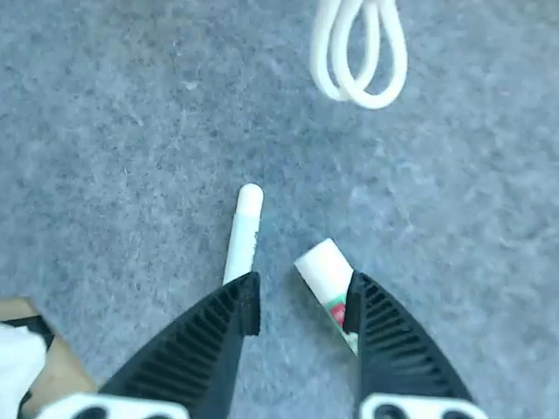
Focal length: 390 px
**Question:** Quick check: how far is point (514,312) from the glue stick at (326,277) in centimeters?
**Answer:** 8.6cm

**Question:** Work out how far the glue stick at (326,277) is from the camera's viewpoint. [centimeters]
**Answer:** 16.6cm

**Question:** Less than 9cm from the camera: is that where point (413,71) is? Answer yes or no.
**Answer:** no

